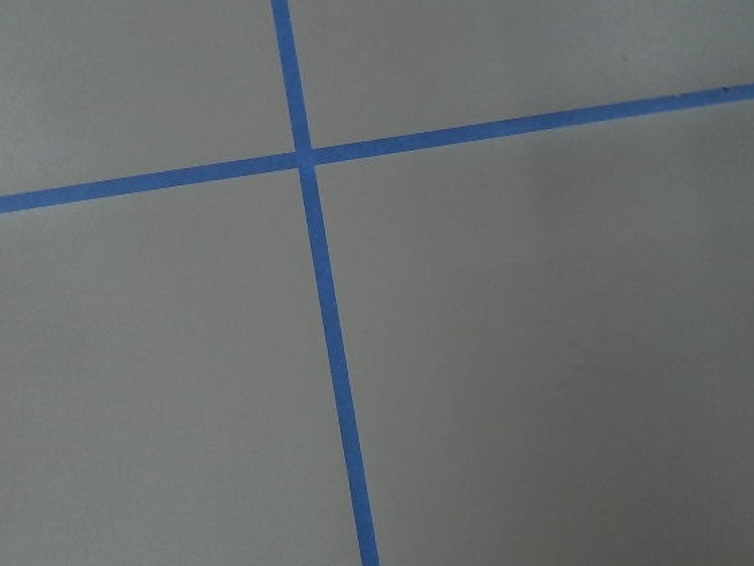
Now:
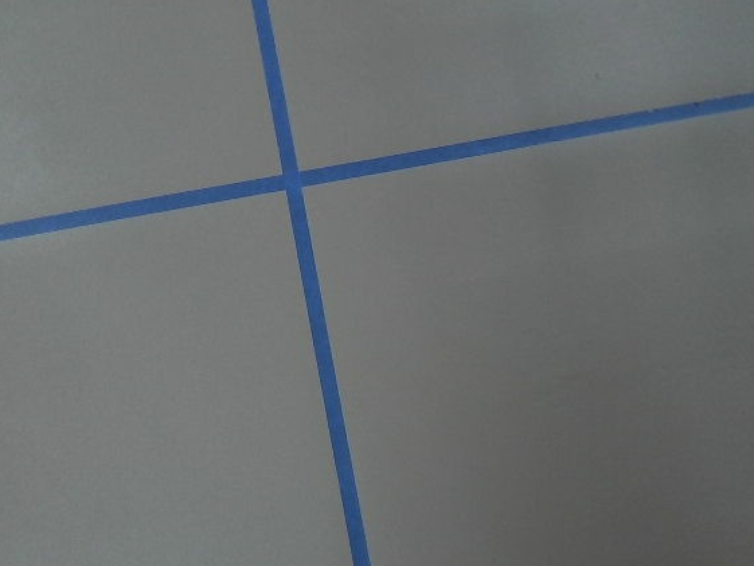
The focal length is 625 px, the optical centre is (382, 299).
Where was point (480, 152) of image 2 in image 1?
[500, 133]
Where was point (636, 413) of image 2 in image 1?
[654, 407]
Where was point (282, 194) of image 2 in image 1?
[294, 172]
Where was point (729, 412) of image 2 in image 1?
[748, 408]
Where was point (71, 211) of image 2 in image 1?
[74, 185]
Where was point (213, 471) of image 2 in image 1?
[217, 457]
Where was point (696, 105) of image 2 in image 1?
[725, 90]
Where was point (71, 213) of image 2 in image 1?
[74, 186]
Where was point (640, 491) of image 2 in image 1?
[655, 487]
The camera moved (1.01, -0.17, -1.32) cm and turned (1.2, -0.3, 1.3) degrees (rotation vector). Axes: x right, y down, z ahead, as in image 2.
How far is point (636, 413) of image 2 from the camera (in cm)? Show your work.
Match in image 1: (654, 407)
Lens distortion: small
Without the rotation = (654, 407) rotated by (-1.2, 0.3, -1.3) degrees = (661, 415)
Shift in x = 661 − 636 = 25 px
Pixels from centre = 661 − 382 = 279 px
Depth = (focal length × move right − pixels from centre × move ahead) ÷ shift = (625 × 1.01 − 279 × (-1.32)) ÷ 25 = (631.25 − (-368.28)) ÷ 25 = 999.53 ÷ 25 = 40.0 cm
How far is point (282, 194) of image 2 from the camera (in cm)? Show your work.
Match in image 1: (294, 172)
Lens distortion: small
Without the rotation = (294, 172) rotated by (-1.2, 0.3, -1.3) degrees = (295, 188)
Shift in x = 295 − 282 = 13 px
Pixels from centre = 295 − 382 = -87 px
Depth = (focal length × move right − pixels from centre × move ahead) ÷ shift = (625 × 1.01 − (-87) × (-1.32)) ÷ 13 = (631.25 − 114.84) ÷ 13 = 516.41 ÷ 13 = 39.7 cm
